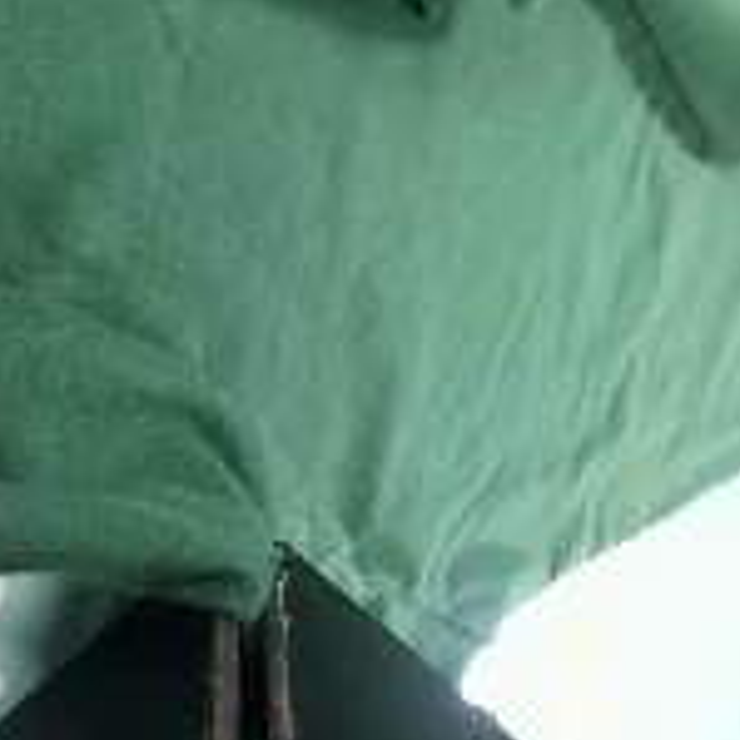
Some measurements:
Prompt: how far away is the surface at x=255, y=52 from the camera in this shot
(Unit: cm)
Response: Roughly 21.6 cm

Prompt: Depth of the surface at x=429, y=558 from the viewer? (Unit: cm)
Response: Roughly 30.8 cm

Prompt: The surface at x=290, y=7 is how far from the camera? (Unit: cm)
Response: Roughly 22.0 cm

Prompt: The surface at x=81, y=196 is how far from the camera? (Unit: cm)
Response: Roughly 19.4 cm

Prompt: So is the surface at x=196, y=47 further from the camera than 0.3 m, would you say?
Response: No

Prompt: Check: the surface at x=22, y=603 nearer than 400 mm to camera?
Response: Yes

